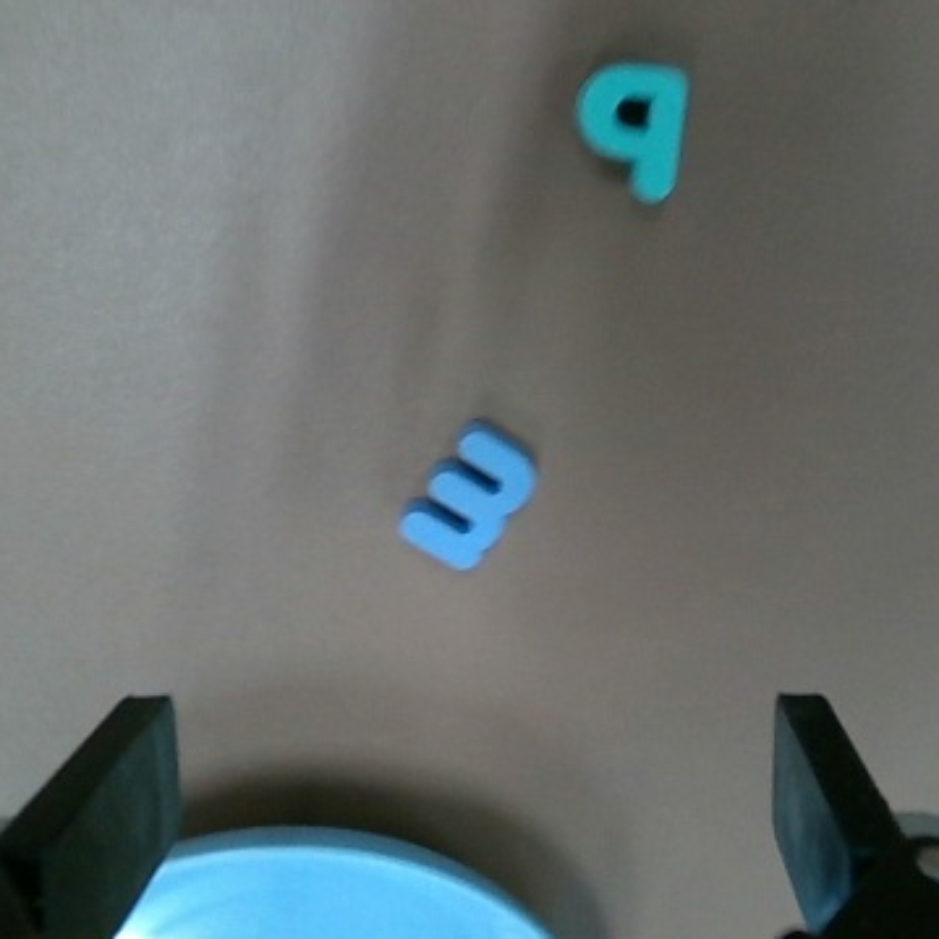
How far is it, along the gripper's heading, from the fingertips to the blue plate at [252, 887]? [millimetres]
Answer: Looks like 118 millimetres.
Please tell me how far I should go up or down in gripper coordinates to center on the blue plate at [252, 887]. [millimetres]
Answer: It's 108 millimetres down.
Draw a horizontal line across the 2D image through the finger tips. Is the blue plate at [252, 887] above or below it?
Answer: The blue plate at [252, 887] appears below the finger tips in the 2D image.
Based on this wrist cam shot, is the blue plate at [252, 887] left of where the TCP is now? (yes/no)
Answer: yes
